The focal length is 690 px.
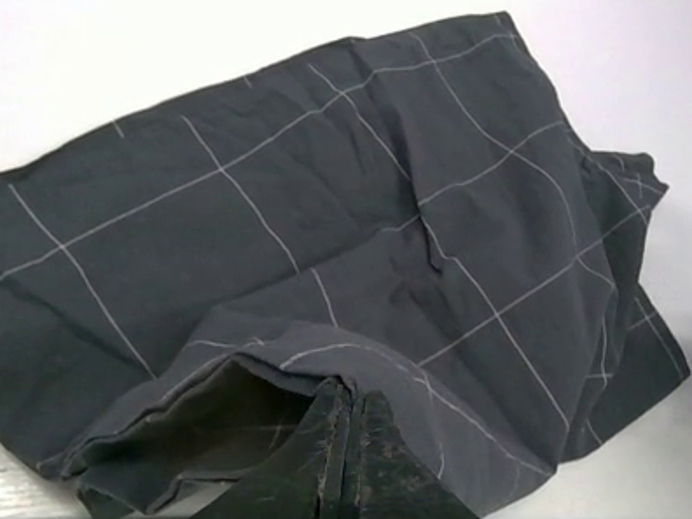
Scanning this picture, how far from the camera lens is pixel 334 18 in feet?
1.602

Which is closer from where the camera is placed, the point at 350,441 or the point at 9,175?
the point at 350,441

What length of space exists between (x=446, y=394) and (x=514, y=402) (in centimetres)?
4.6

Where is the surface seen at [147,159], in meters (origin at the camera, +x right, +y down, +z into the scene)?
(-0.105, -0.052, 0.376)

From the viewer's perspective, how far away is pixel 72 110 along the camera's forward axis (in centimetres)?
37.7

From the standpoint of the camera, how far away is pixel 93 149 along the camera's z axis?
36.7 centimetres

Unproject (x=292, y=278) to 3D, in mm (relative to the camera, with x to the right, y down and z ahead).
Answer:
(-29, 11, 376)

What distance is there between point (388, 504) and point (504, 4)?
1.855 ft

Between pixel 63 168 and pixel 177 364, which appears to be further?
pixel 63 168

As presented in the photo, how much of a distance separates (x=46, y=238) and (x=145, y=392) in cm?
9.3

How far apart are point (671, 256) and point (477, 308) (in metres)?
0.226

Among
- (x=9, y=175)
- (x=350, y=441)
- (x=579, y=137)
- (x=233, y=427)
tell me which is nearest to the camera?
(x=350, y=441)

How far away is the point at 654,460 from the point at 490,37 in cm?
33.5

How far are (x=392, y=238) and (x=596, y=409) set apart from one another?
173 millimetres

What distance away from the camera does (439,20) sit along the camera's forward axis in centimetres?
52.6

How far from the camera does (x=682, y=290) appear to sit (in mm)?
517

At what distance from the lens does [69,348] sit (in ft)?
1.034

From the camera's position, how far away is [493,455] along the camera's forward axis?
0.345 meters

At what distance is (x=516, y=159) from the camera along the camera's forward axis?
0.478 meters

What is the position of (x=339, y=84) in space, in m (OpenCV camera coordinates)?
(-0.003, -0.111, 0.451)

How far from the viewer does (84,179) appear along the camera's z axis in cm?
35.7

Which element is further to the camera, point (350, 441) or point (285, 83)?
point (285, 83)

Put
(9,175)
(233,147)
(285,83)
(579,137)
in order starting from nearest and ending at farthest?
1. (9,175)
2. (233,147)
3. (285,83)
4. (579,137)
